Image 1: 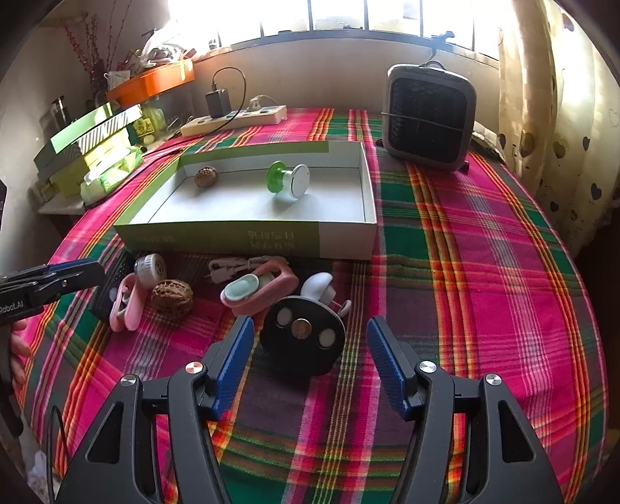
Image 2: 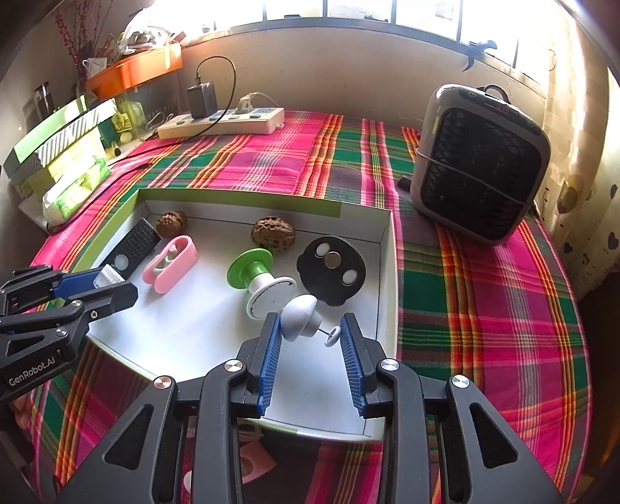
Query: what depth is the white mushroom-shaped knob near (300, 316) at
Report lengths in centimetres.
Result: 11.2
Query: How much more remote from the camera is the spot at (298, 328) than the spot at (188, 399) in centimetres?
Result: 5.2
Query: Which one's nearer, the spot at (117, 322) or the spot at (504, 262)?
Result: spot at (117, 322)
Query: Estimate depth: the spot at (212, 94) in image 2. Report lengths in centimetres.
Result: 33.8
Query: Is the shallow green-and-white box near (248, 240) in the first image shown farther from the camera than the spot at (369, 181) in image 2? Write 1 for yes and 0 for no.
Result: 0
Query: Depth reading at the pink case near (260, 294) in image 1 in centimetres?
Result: 14.0
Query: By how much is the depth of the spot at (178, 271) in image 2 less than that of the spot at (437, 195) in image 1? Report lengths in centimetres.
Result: 6.5
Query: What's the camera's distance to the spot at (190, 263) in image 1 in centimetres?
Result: 18.5
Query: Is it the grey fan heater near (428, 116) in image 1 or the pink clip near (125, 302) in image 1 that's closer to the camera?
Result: pink clip
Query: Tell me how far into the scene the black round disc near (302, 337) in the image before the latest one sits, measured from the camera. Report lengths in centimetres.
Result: 11.8
